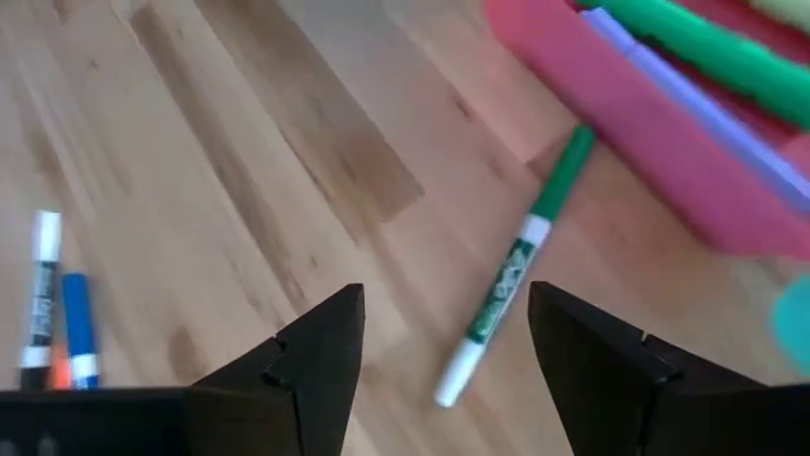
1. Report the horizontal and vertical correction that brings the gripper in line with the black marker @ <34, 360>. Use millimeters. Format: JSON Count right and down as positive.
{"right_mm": -219, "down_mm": 91}
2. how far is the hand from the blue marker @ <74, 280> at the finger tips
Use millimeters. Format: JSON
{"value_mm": 235}
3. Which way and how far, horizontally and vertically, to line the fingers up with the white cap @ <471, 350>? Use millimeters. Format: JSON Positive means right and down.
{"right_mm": 14, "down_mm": 54}
